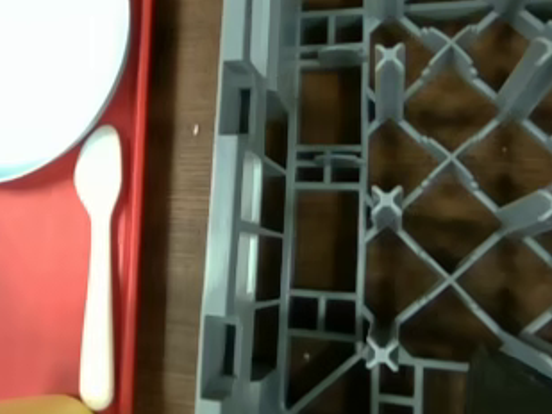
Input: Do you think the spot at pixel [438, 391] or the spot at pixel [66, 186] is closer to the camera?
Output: spot at pixel [438, 391]
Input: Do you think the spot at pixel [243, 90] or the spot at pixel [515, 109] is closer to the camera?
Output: spot at pixel [243, 90]
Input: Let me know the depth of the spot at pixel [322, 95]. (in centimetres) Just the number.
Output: 31.1
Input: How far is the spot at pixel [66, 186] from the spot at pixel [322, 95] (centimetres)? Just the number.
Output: 15.9
